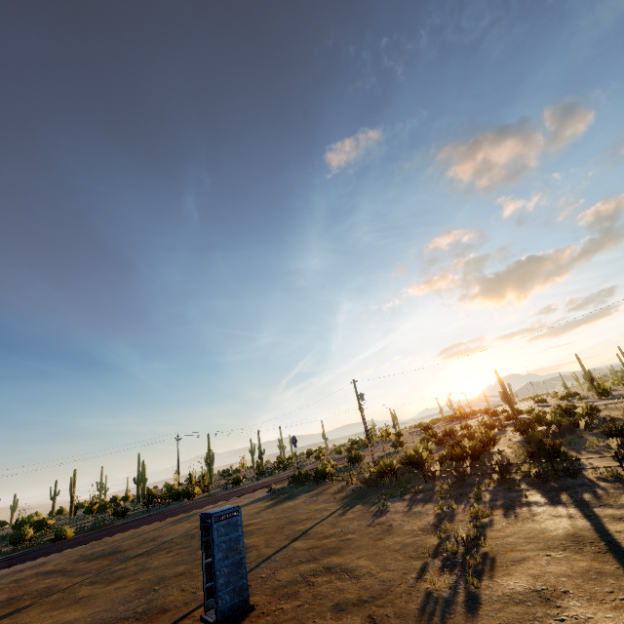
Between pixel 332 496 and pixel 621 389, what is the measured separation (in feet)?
293

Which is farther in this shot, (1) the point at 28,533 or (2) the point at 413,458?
(1) the point at 28,533

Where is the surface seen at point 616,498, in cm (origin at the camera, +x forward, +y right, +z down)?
(1157, 1130, 692)

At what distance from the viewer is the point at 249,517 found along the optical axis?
859 inches

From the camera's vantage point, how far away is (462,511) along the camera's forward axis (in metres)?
13.8

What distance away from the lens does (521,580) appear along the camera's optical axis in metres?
7.64

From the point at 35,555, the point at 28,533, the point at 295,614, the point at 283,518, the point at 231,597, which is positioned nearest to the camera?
the point at 295,614

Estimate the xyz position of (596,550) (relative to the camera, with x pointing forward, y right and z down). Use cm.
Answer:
(838, 763, 640)

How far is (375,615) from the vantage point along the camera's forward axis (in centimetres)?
760

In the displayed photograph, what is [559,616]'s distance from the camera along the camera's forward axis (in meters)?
6.20

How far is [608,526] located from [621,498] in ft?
9.87

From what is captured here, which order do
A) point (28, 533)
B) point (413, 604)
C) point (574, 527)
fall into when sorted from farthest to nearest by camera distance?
1. point (28, 533)
2. point (574, 527)
3. point (413, 604)

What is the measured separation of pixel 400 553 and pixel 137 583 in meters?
11.7

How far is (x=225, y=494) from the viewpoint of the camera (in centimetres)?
3725

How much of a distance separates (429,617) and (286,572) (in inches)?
242

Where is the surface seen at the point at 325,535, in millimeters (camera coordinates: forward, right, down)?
(14578, 615, 10455)

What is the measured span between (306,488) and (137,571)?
16280 mm

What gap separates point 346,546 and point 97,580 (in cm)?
1287

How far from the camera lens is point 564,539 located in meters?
9.32

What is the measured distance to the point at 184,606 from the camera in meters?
10.4

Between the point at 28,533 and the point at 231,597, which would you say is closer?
the point at 231,597

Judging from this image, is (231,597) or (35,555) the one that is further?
(35,555)

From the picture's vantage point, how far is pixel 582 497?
12250 mm
